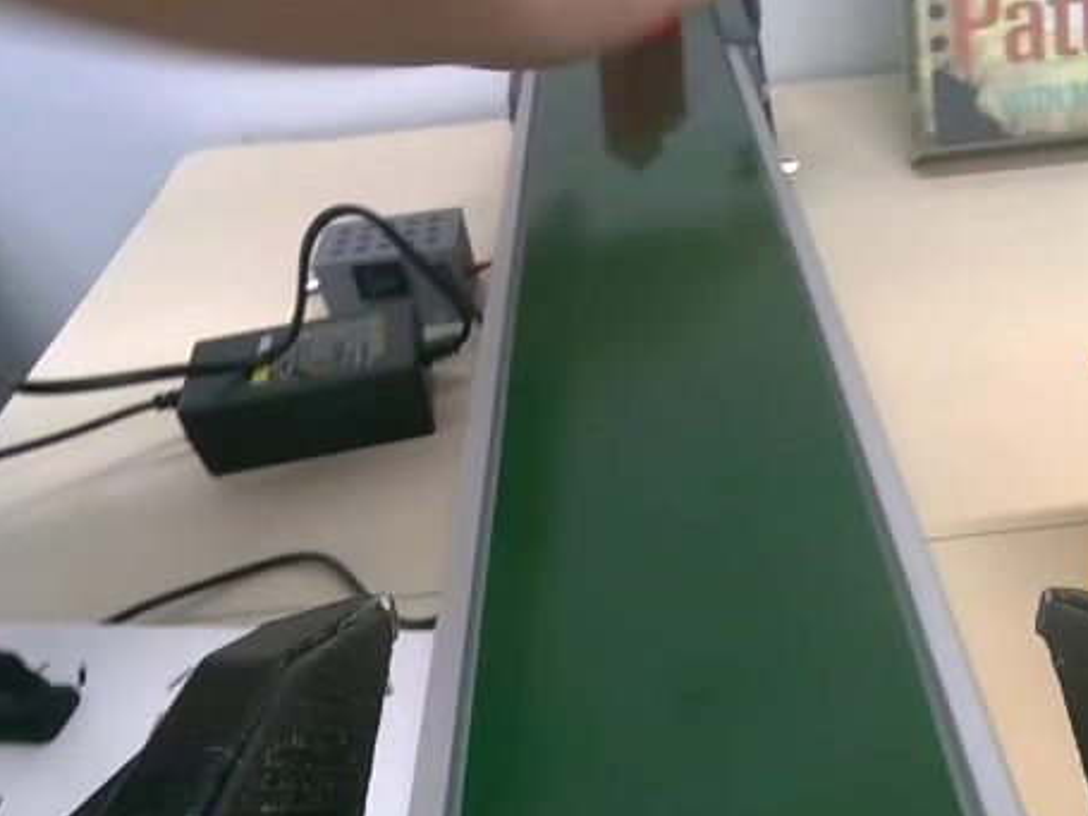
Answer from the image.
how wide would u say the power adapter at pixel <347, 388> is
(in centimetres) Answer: 4.3 cm.
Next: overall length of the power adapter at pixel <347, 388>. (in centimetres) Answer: 9.1 cm.
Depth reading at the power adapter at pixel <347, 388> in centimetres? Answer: 34.6 cm.
